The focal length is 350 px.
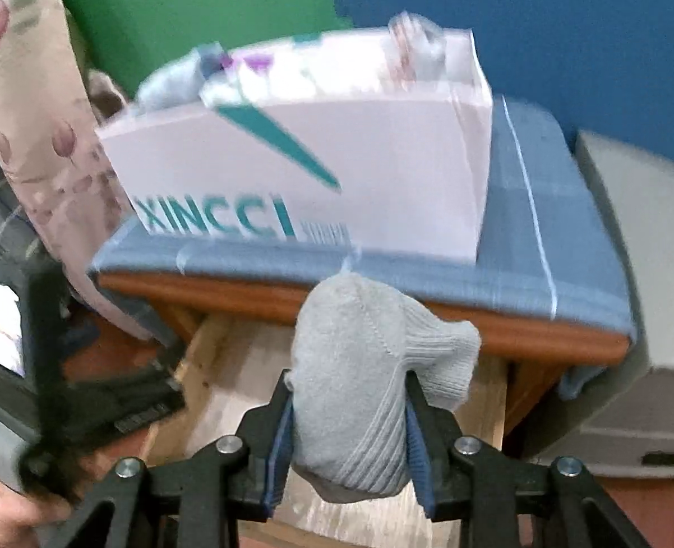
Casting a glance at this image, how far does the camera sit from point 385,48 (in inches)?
12.43

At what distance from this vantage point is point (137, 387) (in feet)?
0.578

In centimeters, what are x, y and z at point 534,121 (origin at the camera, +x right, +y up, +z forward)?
(25.0, 19.7, 35.6)

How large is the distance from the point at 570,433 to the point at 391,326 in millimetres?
366

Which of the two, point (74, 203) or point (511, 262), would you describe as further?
point (74, 203)

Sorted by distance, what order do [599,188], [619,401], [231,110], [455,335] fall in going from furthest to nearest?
[599,188] > [619,401] > [231,110] > [455,335]

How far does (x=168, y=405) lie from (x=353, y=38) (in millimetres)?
386

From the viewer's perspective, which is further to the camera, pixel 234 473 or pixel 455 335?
pixel 455 335

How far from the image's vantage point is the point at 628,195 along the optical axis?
29.5 cm

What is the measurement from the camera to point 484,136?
0.496 ft

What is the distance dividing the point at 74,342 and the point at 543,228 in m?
0.396

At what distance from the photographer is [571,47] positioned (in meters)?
0.326

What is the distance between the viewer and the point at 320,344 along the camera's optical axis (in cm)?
11.1

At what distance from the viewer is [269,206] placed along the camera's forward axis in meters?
0.233

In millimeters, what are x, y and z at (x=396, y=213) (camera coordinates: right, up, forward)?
(36, 36, 205)

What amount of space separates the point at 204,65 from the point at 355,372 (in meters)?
0.268

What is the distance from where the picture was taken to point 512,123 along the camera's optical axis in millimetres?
356
